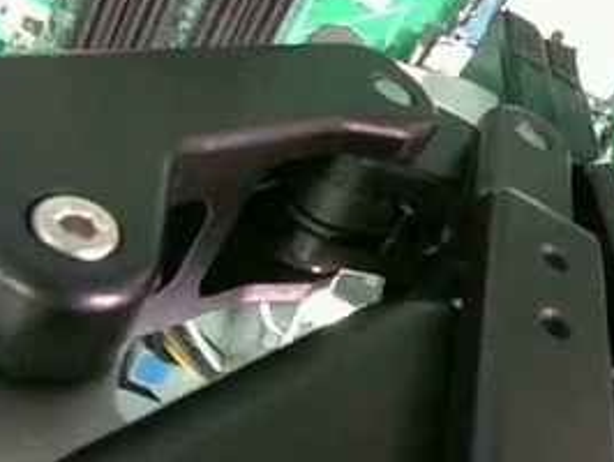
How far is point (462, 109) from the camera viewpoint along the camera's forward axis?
132mm

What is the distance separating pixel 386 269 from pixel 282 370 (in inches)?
1.68

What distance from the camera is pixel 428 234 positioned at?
0.117m

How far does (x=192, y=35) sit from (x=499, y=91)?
7.2 cm

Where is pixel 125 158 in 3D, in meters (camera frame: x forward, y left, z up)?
(0.085, 0.016, 0.006)

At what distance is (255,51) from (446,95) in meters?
0.037

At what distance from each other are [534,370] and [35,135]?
4.7cm

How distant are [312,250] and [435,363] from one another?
0.036 meters

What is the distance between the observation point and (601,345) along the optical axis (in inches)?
3.31

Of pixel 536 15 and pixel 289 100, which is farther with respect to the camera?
pixel 536 15

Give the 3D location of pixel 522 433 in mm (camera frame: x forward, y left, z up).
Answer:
(70, -17, -16)

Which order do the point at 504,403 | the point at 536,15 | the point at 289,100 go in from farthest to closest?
the point at 536,15
the point at 289,100
the point at 504,403

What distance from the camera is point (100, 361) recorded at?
7.7 cm

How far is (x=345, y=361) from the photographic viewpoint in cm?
8.0

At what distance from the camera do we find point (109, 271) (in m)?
0.073

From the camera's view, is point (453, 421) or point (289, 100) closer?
point (453, 421)

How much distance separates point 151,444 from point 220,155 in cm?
3.7

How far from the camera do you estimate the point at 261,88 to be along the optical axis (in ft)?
0.340

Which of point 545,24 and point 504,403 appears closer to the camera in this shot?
point 504,403

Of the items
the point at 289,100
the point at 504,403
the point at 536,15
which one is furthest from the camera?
the point at 536,15

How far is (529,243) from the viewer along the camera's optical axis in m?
0.094

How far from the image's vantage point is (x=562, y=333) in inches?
3.34

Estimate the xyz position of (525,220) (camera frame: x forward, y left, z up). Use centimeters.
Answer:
(9.8, -2.4, 0.1)
